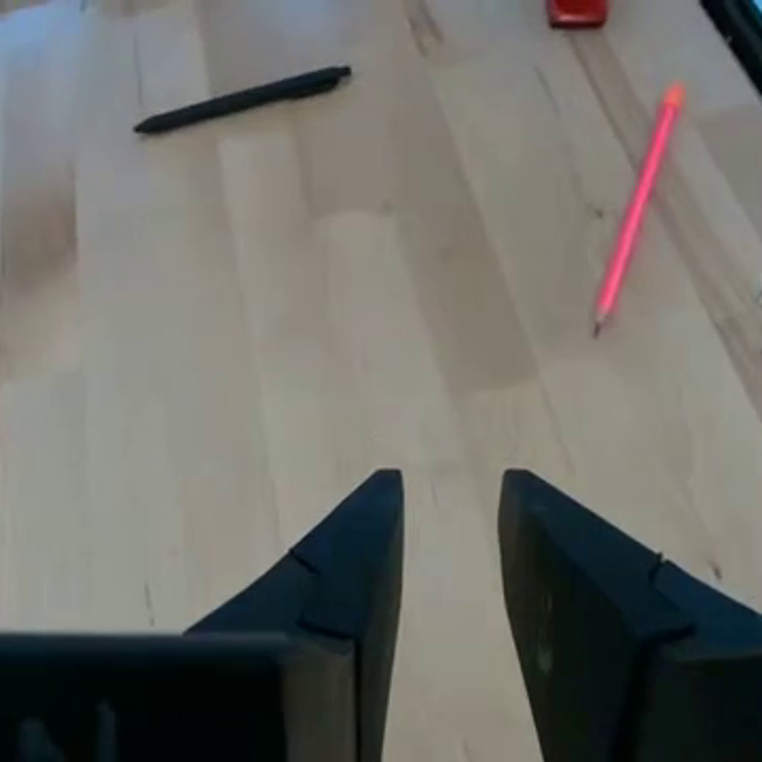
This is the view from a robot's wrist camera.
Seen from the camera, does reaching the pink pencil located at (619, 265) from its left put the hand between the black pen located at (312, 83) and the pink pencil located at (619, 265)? yes
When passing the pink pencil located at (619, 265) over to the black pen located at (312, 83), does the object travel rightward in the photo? no
